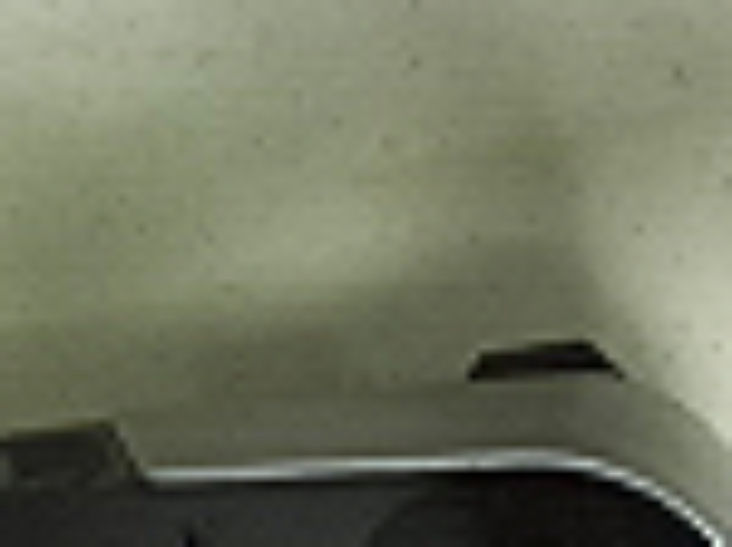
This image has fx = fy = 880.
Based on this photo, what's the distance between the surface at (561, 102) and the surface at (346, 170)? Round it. 13 cm.
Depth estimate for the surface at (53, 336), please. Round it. 55 cm.
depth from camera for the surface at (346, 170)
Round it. 53 cm.
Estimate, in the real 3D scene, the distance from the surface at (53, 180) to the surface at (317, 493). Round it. 40 cm.
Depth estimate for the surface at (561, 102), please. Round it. 51 cm.
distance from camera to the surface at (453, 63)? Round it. 53 cm.
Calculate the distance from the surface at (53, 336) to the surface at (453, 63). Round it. 30 cm.
